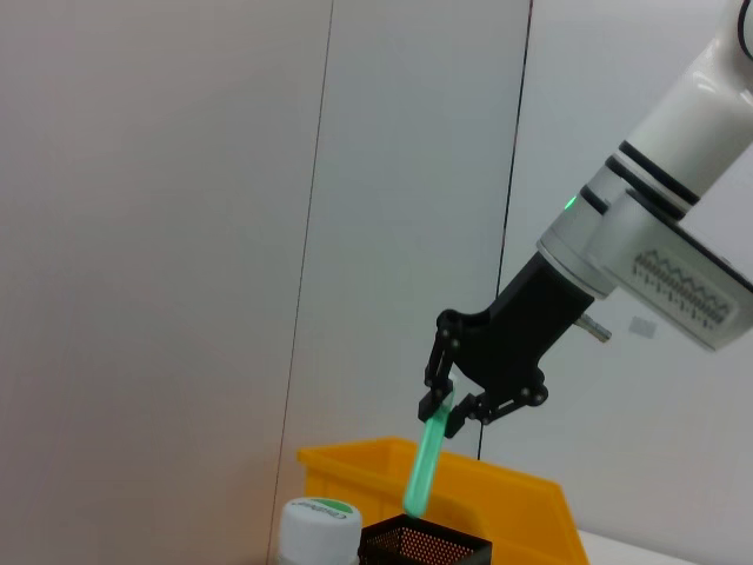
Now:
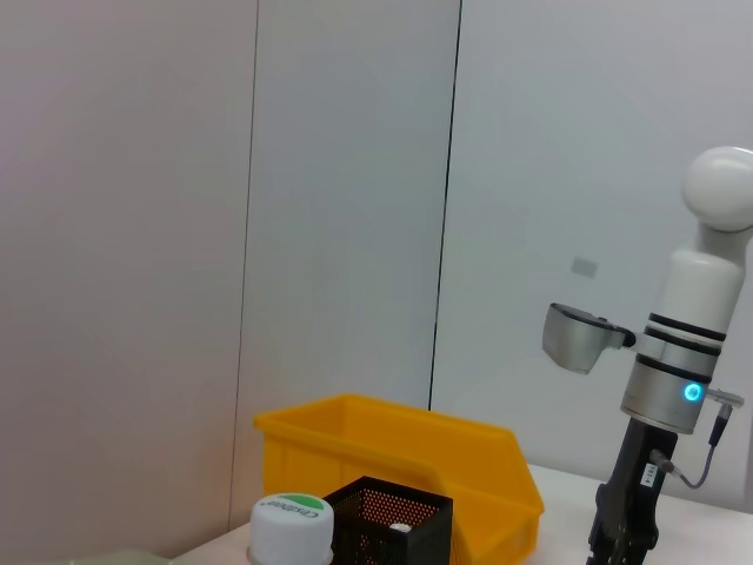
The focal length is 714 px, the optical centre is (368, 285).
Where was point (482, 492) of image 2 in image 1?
[526, 547]
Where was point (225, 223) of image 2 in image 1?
[283, 258]
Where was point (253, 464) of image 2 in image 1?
hidden
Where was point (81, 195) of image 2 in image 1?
[150, 221]
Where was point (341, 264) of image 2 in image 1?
[394, 308]
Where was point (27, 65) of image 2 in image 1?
[111, 97]
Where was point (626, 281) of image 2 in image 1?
[687, 344]
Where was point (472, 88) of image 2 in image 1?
[533, 146]
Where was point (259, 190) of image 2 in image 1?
[318, 229]
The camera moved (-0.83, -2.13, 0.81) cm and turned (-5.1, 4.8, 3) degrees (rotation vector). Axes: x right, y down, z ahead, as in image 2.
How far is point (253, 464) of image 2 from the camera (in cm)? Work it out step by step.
Match in image 1: hidden, so can't triangulate
Depth by eye ≈ 69.6 cm
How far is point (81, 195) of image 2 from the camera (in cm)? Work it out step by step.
Match in image 1: (150, 221)
Lens distortion: small
Without the rotation = (150, 221) rotated by (5.1, -4.8, -3) degrees = (75, 167)
Shift in y = 167 - 195 = -28 px
Pixels from centre = 167 - 285 = -118 px
Depth = (focal length × move down - pixels from centre × move ahead) / shift = (714 × (-2.13) - (-118) × 0.81) / (-28) = (-1520.82 - (-95.58)) / (-28) = -1425.24 / (-28) = 50.9 cm
